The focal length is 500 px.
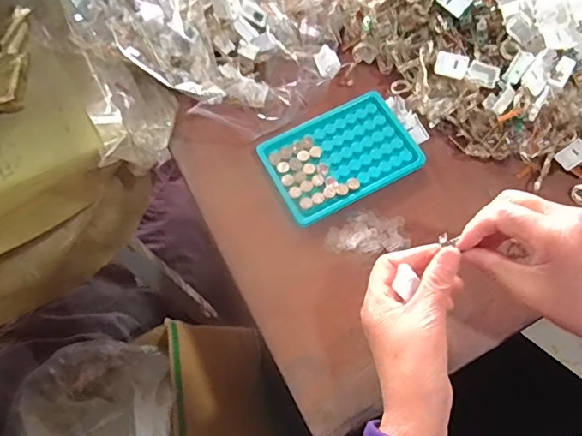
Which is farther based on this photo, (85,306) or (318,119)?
(85,306)

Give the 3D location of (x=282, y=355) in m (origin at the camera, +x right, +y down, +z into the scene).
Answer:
(-0.005, 0.111, 0.400)

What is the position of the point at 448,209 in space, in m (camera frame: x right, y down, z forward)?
(0.144, -0.008, 0.435)

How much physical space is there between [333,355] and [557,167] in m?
0.27

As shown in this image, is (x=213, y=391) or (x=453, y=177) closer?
(x=453, y=177)

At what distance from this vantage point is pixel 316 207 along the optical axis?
0.44m

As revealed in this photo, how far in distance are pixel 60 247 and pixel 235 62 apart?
0.26m

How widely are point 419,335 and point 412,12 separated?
311 mm

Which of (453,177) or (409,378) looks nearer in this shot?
(409,378)

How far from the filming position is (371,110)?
484 millimetres

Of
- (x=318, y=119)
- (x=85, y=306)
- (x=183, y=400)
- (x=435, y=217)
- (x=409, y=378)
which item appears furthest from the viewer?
(x=85, y=306)

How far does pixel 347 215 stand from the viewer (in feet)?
1.46

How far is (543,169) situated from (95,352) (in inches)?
25.39

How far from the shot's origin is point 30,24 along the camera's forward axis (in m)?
0.55

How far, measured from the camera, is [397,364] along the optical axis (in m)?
0.31

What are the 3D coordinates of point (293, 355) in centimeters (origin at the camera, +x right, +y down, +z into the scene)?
(0.4, 11.1, 39.8)

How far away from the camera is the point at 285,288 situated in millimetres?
418

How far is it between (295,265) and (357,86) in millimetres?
202

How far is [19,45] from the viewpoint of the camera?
1.756 ft

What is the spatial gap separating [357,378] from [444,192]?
0.19 metres

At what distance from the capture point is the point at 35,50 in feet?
1.73

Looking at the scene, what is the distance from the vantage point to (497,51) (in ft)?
1.41

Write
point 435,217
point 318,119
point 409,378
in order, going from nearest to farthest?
point 409,378
point 435,217
point 318,119
